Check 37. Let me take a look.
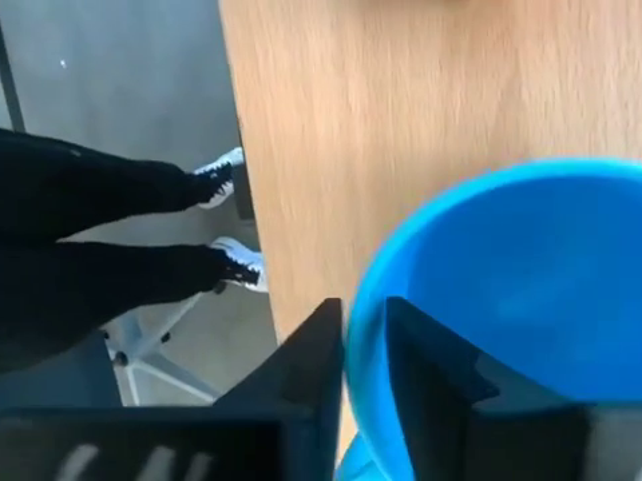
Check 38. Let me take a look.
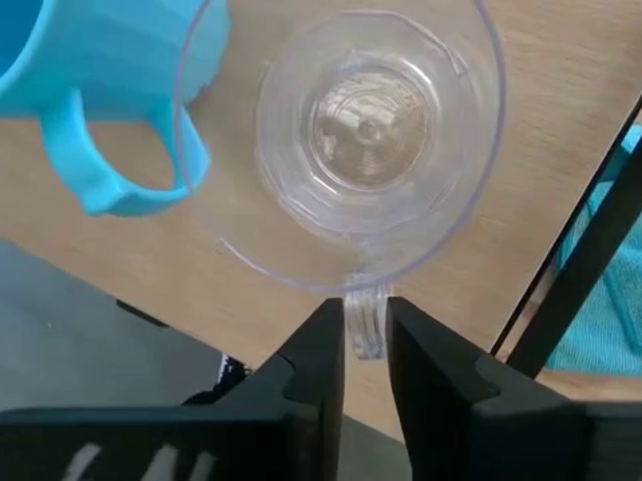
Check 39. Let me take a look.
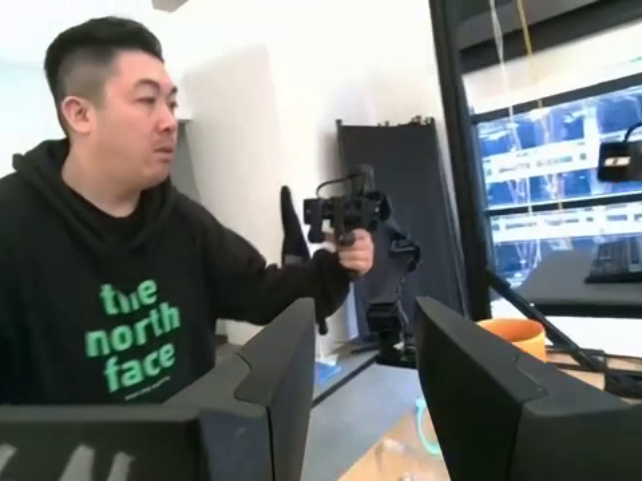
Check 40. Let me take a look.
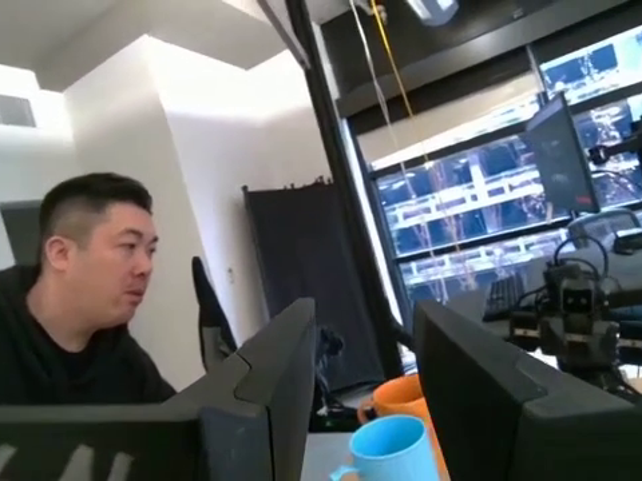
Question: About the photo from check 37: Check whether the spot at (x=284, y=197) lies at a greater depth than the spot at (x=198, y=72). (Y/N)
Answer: N.

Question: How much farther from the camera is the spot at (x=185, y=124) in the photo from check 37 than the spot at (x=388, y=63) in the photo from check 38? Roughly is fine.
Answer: 1.07 m.

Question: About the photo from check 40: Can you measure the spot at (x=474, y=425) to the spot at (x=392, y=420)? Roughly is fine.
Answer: 0.47 m.

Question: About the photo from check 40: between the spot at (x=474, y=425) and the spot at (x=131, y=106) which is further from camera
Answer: The spot at (x=131, y=106).

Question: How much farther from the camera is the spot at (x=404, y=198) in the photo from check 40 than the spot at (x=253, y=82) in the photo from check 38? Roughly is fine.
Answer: 4.25 m.

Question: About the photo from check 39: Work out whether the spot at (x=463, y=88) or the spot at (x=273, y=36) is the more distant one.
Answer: The spot at (x=273, y=36).

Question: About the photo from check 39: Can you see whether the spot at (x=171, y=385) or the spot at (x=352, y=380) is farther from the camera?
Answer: The spot at (x=352, y=380).

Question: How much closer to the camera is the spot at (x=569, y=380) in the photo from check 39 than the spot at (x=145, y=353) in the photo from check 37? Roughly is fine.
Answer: 1.14 m.

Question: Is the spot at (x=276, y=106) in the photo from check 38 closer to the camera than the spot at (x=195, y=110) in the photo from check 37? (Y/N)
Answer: Y.

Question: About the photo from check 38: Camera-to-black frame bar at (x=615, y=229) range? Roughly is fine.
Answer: 0.12 m.

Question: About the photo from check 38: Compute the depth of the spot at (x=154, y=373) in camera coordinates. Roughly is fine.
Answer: 1.28 m.

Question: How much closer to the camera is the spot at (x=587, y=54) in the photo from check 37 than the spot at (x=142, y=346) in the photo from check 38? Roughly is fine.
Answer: 1.13 m.

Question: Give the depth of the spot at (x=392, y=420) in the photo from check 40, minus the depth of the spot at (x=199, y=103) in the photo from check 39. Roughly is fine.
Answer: -3.30 m.

